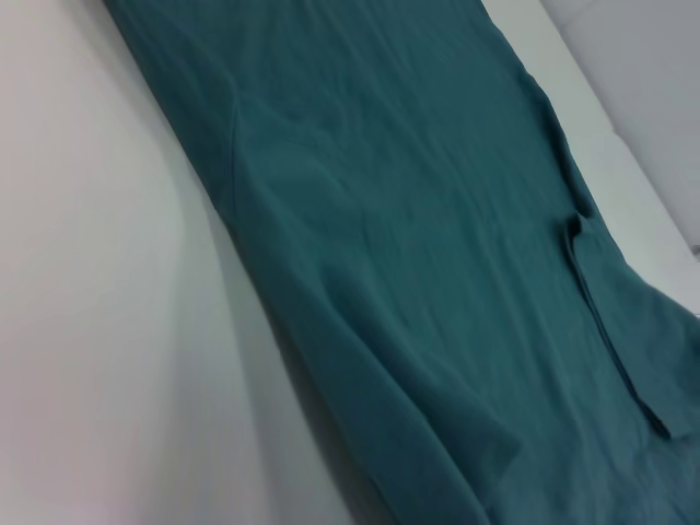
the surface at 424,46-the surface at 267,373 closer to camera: The surface at 267,373
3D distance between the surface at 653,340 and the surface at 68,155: 46.5 cm
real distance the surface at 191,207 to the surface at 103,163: 3.7 cm
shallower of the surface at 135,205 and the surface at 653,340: The surface at 135,205
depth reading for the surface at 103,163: 24.3 cm
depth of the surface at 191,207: 26.3 cm
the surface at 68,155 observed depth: 23.4 cm
